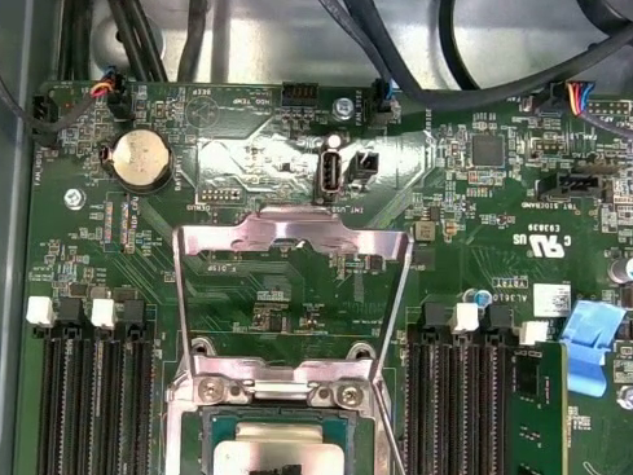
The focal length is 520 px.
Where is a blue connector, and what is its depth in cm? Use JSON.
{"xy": [593, 322], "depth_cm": 17.0}
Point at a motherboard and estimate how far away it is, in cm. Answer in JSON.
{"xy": [268, 264], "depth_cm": 17.9}
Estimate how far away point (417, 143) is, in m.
0.18
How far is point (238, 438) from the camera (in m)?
0.17
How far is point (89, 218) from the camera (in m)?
0.18
